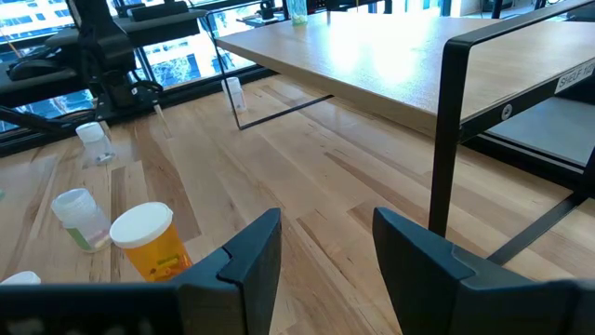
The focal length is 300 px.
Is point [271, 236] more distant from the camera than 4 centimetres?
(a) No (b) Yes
(b) Yes
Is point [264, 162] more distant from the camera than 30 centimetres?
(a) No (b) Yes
(b) Yes
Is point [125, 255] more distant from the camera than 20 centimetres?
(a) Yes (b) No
(a) Yes
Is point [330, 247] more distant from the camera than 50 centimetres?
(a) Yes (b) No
(b) No
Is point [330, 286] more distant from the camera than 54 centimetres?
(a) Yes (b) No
(b) No
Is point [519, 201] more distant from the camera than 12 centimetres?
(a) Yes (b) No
(a) Yes
